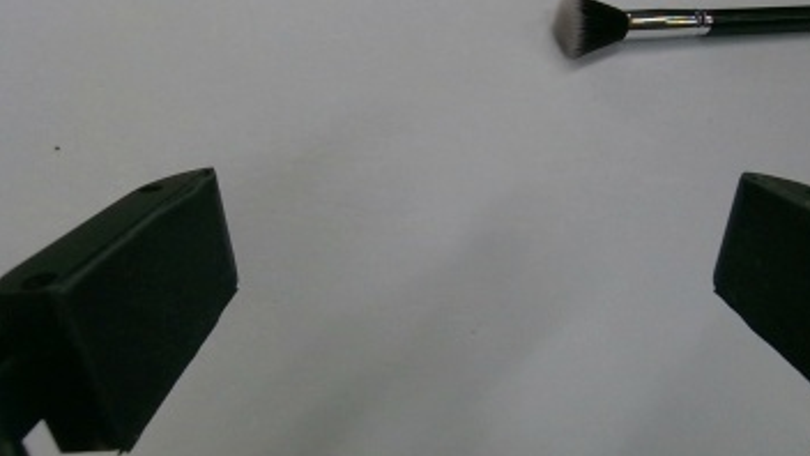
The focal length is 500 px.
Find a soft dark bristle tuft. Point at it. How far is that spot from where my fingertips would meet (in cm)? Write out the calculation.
Where the fingertips would meet: at (468, 213), depth ≈ 10.8 cm
Soft dark bristle tuft: at (590, 21), depth ≈ 22.2 cm
Ahead = object depth - fingertip depth = 22.2 - 10.8 = 11.4 cm
Right of the fingertips ≈ 5.9 cm
Down from the fingertips ≈ -9.0 cm
Distance = sqrt(ahead^2 + right^2 + down^2) = sqrt(11.4^2 + 5.9^2 + (-9.0)^2) = 15.7 cm
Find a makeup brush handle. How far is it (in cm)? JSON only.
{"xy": [776, 19], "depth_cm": 24.7}
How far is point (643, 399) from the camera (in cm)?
16.2
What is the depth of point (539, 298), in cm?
17.5
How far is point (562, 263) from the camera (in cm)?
18.2
